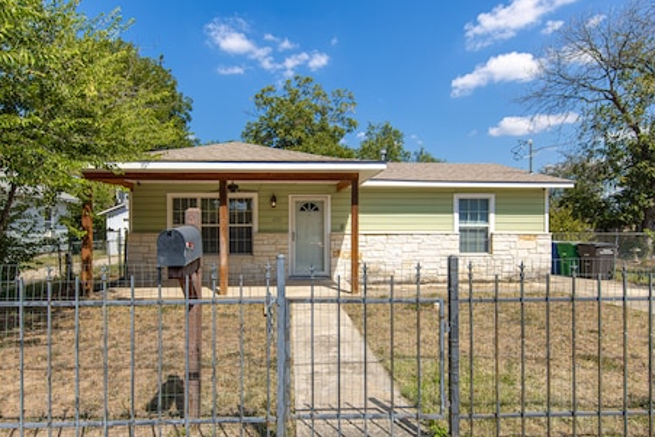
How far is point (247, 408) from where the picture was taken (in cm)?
358

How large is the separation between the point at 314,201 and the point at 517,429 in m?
8.69

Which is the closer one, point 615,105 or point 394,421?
point 394,421

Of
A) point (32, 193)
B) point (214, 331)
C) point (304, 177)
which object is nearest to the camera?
point (214, 331)

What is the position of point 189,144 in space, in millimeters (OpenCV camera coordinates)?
(-9586, -5116, 31013)

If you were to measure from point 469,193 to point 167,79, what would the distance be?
27.6 metres

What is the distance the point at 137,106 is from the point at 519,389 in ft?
23.3

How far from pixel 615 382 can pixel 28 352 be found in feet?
20.3

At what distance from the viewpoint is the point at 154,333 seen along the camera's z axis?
5.85 meters

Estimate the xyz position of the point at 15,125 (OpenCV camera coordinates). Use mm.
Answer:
(-3111, -924, 4395)

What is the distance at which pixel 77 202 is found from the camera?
8234 millimetres

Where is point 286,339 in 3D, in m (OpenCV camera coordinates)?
(-0.27, 0.79, 2.93)

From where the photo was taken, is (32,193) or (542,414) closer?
(542,414)

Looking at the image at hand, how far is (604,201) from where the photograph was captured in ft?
63.5

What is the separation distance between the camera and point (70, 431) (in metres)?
3.15

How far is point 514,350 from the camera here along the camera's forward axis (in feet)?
17.9

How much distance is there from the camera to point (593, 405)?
3728mm

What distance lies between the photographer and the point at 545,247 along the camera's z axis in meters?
12.1

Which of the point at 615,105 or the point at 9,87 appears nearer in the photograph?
the point at 9,87

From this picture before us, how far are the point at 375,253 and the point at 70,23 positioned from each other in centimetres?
794

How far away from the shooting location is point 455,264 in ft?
9.40

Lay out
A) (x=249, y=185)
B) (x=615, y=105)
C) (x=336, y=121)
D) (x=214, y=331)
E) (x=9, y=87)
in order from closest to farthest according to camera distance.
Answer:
1. (x=214, y=331)
2. (x=9, y=87)
3. (x=249, y=185)
4. (x=615, y=105)
5. (x=336, y=121)

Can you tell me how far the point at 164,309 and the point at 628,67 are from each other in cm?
2066
